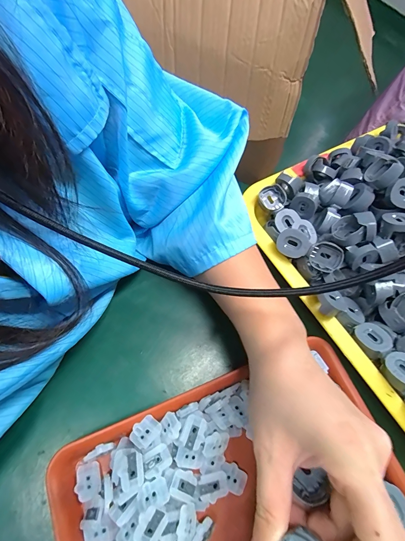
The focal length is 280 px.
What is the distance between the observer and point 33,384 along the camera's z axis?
0.206 metres

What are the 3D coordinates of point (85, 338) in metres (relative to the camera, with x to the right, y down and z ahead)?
(-0.103, 0.060, 0.244)

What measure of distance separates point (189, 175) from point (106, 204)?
0.235 ft

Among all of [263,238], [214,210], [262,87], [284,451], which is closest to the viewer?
[284,451]

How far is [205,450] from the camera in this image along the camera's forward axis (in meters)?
0.202

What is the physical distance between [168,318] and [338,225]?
0.593 feet

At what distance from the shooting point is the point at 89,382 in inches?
9.05

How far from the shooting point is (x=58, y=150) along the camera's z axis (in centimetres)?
15.0

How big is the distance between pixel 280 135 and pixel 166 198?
35.7 centimetres

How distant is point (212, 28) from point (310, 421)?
1.606 ft

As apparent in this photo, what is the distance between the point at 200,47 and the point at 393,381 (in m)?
0.477

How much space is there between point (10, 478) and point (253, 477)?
0.180 metres

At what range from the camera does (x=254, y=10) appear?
0.372 metres

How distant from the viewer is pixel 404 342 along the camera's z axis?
235 mm

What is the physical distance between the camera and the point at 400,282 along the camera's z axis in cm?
24.8

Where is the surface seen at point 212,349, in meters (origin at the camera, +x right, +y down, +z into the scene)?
(0.009, 0.072, 0.251)

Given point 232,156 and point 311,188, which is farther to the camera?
point 311,188

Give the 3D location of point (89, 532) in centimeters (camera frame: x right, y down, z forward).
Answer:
(-7.6, 17.5, 18.5)

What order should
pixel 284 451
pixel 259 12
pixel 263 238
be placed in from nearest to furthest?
pixel 284 451
pixel 263 238
pixel 259 12

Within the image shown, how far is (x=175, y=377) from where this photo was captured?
23.9 centimetres

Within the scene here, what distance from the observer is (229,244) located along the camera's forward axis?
22.3 cm

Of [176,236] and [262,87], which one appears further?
[262,87]
